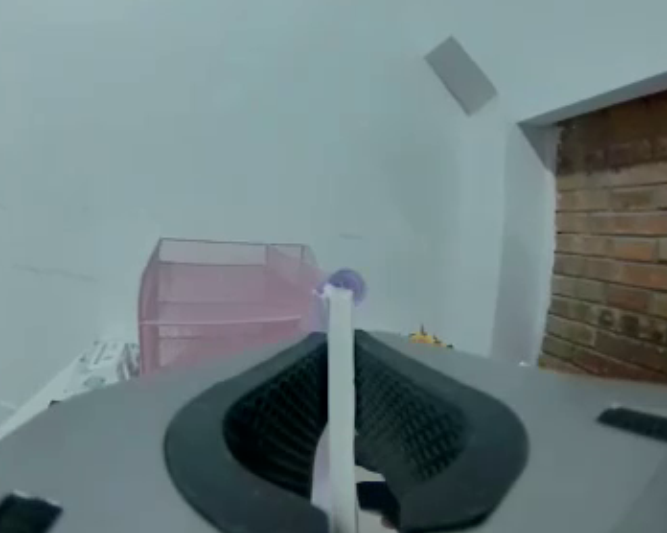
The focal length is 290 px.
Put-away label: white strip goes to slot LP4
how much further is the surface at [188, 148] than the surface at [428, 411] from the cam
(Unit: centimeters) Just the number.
53.6
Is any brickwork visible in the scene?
Yes, there is brickwork on the right side.
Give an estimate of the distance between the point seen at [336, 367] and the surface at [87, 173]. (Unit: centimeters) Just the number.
79.6
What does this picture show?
A dark gripper holds a thin white upright object over a grey surface, with a pink mesh organizer, a pale wall and some brickwork behind it.
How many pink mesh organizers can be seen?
Just one.
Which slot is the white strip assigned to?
Slot LP4
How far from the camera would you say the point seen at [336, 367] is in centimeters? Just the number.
10.8
